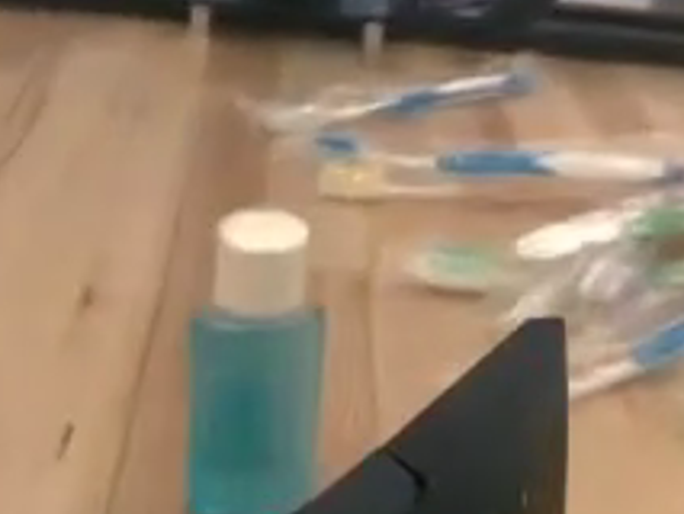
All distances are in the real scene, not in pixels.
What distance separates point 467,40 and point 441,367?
365mm

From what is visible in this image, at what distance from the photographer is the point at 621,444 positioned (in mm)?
348

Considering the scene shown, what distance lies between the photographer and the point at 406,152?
0.54m

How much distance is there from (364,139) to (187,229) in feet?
0.43

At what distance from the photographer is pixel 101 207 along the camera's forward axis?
469mm

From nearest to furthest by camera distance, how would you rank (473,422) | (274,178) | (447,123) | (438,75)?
(473,422), (274,178), (447,123), (438,75)

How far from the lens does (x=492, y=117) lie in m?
0.60

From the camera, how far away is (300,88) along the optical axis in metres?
0.60

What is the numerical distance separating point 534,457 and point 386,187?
43.2 cm

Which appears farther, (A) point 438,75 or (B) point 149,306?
(A) point 438,75

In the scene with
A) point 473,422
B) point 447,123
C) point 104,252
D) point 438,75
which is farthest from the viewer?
point 438,75

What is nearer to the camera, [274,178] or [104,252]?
[104,252]

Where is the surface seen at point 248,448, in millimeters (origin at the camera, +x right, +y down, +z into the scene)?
(-23, 51, 297)

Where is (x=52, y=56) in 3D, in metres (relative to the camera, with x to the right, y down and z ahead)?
(-0.156, -0.113, 0.617)

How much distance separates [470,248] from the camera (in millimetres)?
455

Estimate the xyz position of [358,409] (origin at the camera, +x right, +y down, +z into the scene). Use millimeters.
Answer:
(7, 51, 360)

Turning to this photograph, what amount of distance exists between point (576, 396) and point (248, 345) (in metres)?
0.14

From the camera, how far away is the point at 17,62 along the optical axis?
603mm

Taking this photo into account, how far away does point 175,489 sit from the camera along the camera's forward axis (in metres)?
0.33

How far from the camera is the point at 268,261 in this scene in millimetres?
273

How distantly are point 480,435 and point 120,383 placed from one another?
0.30 metres

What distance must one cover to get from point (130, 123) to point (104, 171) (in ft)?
0.18

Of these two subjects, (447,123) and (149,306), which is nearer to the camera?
(149,306)
